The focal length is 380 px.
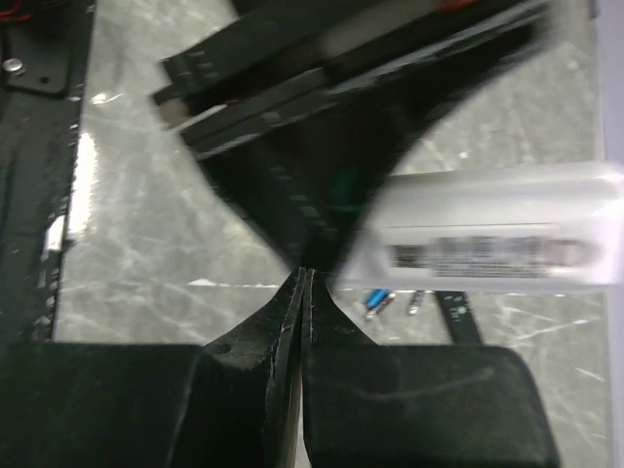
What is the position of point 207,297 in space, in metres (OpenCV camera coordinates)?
(-0.106, 0.063, 0.364)

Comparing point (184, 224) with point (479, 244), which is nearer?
point (479, 244)

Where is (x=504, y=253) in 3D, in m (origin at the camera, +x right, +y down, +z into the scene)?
(0.062, 0.007, 0.127)

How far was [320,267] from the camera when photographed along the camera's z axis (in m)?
0.15

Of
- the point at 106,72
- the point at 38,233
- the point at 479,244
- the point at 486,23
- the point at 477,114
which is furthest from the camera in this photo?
the point at 477,114

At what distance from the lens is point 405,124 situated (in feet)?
0.33

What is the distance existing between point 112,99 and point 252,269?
0.668ft

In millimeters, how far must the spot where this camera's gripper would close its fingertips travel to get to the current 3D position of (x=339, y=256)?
18

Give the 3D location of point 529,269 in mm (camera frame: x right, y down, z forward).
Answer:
(70, 13, 126)

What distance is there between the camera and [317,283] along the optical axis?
0.414 feet

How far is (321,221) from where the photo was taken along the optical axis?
0.13 metres

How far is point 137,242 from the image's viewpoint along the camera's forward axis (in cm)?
34.6

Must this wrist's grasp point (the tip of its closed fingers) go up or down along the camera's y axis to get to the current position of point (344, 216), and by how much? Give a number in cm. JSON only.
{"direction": "up", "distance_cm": 2.3}

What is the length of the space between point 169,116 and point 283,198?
44mm

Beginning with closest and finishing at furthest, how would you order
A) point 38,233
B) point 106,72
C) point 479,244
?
point 479,244 → point 38,233 → point 106,72

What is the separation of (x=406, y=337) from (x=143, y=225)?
1.004ft

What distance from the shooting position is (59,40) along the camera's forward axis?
13.09 inches

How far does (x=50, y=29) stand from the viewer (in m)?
0.33

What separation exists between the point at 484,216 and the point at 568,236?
0.03m

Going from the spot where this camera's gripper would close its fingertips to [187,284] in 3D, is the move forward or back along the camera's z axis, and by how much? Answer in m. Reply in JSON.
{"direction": "forward", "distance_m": 0.209}

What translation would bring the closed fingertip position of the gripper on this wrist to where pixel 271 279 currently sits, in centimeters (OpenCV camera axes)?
(-4.3, 3.0, 24.0)

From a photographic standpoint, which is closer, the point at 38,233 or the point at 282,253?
the point at 282,253

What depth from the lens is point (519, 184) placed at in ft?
0.40

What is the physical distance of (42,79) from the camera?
0.33 m

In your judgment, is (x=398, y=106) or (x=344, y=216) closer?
(x=398, y=106)

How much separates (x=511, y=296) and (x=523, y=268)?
1.434 feet

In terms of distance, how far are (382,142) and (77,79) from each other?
0.35m
